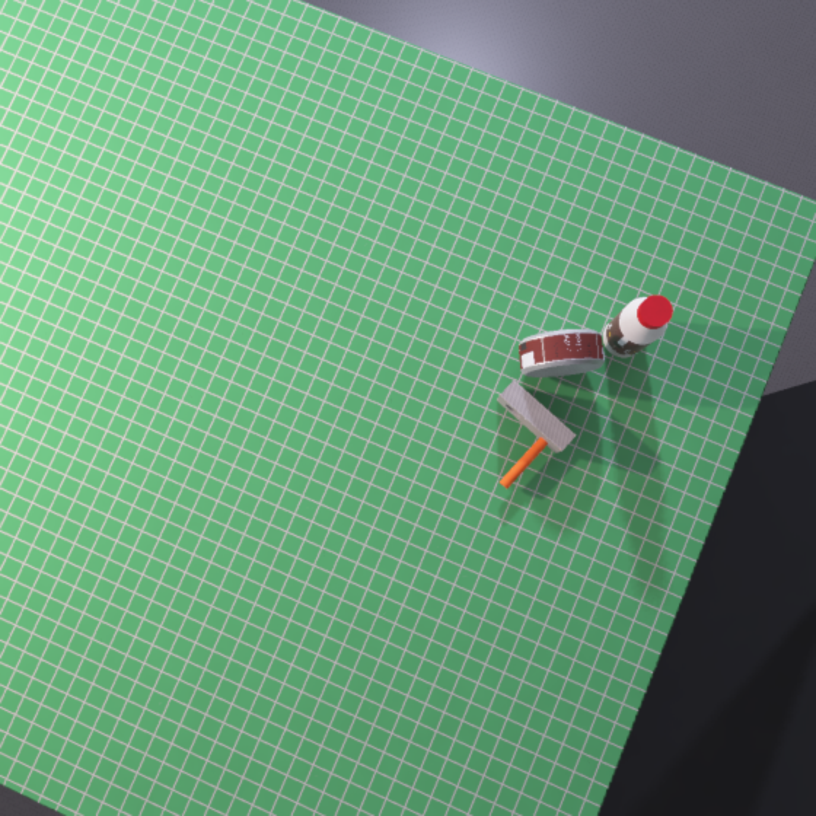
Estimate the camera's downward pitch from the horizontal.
83°

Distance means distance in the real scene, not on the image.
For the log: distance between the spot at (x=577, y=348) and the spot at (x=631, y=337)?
0.053 metres

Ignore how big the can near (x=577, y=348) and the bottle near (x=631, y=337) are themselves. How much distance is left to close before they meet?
0.013 metres

